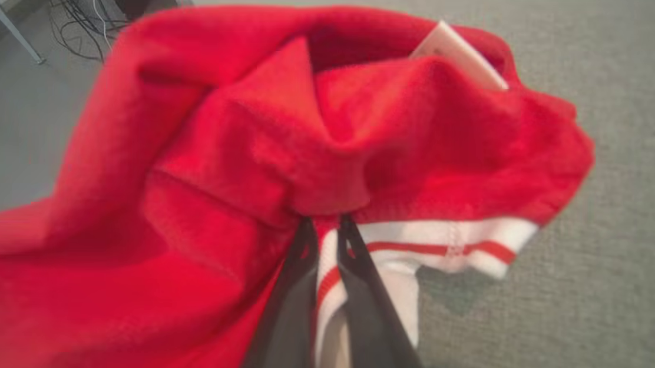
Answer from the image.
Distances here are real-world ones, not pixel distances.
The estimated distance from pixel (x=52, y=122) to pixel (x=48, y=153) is 5.9 inches.
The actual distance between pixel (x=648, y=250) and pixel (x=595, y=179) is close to 1.3 inches.
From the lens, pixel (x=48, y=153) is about 34.6 inches away.
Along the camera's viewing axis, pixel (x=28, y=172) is 33.7 inches out.
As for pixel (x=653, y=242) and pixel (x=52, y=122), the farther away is pixel (x=52, y=122).
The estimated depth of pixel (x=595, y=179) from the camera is 4.6 inches.
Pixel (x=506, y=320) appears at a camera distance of 3.8 inches.
